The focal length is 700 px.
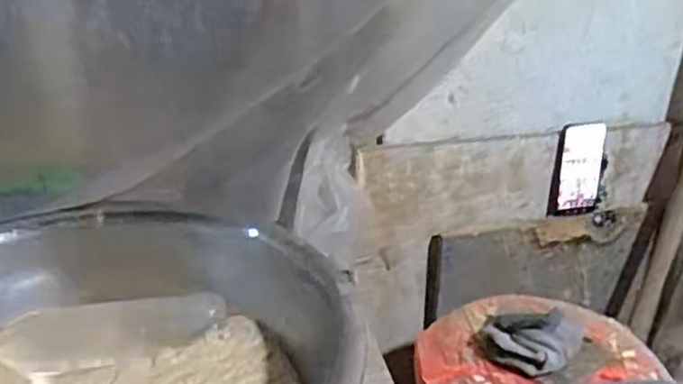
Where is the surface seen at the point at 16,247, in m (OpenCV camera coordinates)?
(-0.469, 0.080, 1.018)

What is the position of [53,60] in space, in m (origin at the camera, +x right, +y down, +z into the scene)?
(-0.386, -0.176, 0.944)

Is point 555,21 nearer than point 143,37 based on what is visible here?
No

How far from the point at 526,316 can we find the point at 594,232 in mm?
339

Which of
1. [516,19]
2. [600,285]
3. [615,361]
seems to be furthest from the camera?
[600,285]

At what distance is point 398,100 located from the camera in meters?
1.033

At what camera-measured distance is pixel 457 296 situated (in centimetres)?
123.9

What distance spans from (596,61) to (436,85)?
27.9 centimetres

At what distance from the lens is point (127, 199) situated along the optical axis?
104.1cm

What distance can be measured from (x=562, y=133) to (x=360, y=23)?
1.347 feet

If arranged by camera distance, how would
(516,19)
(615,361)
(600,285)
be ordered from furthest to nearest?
(600,285) → (516,19) → (615,361)

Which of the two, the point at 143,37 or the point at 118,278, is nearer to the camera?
the point at 143,37

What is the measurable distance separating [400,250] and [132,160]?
1.456ft

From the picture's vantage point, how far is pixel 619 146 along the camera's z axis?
119.3 centimetres

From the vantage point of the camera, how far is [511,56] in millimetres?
1057

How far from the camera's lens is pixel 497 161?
3.771ft

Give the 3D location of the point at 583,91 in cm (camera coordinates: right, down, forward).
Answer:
(39.1, -16.3, 114.1)

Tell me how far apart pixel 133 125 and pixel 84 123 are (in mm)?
68

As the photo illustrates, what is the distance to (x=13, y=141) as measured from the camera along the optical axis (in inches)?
39.51

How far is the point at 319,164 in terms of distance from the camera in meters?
1.061

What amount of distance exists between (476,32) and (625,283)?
0.590m

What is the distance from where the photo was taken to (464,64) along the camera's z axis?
1030 mm
